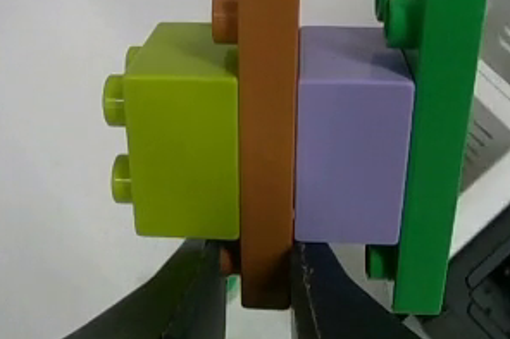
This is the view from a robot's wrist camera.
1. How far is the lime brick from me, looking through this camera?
0.12 metres
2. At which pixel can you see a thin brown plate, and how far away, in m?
column 269, row 123, 0.11 metres
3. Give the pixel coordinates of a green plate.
column 431, row 131
